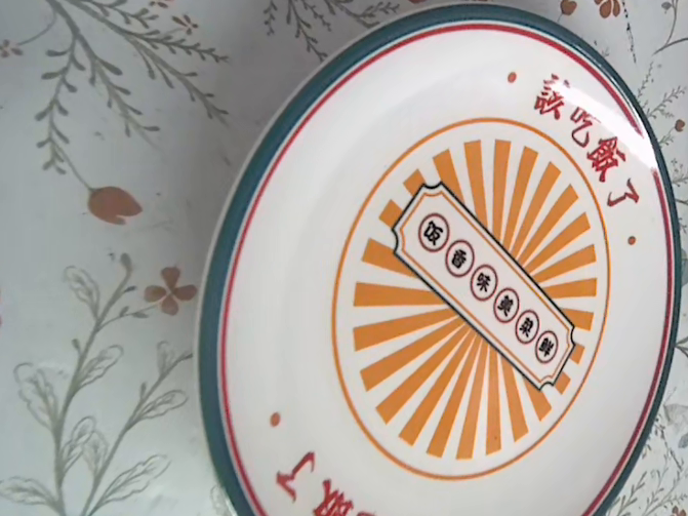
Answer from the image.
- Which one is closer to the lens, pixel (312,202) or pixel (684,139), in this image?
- Pixel (312,202).
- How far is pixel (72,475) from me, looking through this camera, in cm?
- 20 centimetres.
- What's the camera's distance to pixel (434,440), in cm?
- 22 centimetres.
